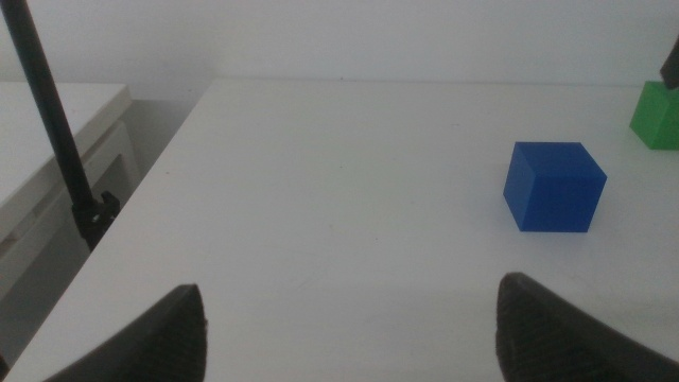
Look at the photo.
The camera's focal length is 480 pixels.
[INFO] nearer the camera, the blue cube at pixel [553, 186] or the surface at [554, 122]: the blue cube at pixel [553, 186]
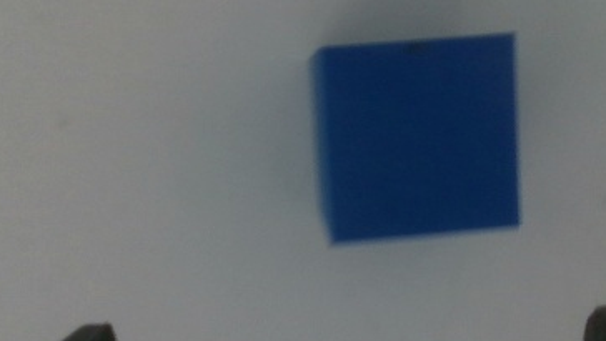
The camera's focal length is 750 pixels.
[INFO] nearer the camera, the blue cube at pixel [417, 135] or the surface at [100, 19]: the blue cube at pixel [417, 135]
